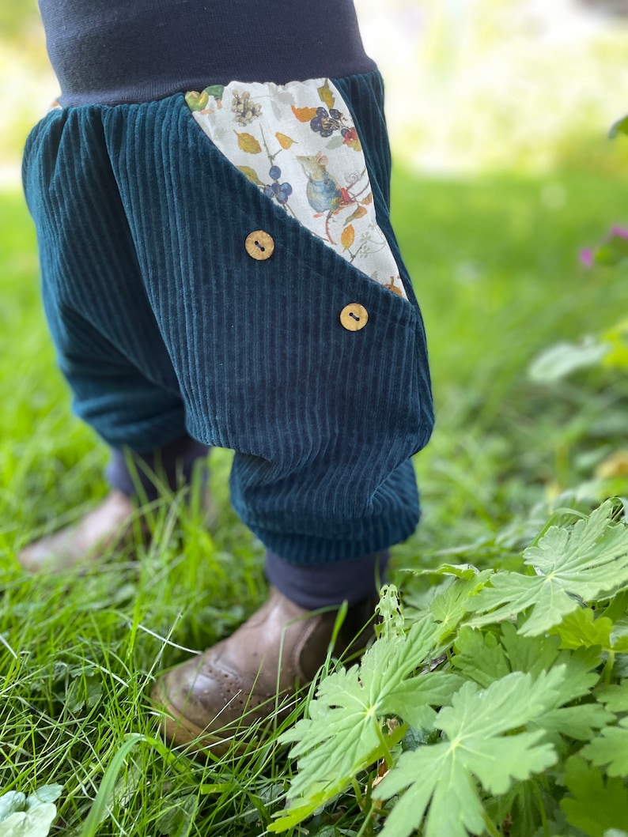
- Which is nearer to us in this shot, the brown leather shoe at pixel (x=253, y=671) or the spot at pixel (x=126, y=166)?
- The spot at pixel (x=126, y=166)
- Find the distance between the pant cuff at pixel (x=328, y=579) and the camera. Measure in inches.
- 21.4 inches
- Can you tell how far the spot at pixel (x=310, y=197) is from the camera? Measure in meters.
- 0.455 meters
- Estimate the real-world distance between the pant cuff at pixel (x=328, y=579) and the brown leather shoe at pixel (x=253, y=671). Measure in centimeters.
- 5.7 centimeters
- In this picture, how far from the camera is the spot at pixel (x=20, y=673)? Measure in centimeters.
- 50.7 centimeters
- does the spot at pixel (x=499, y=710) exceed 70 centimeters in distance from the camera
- No
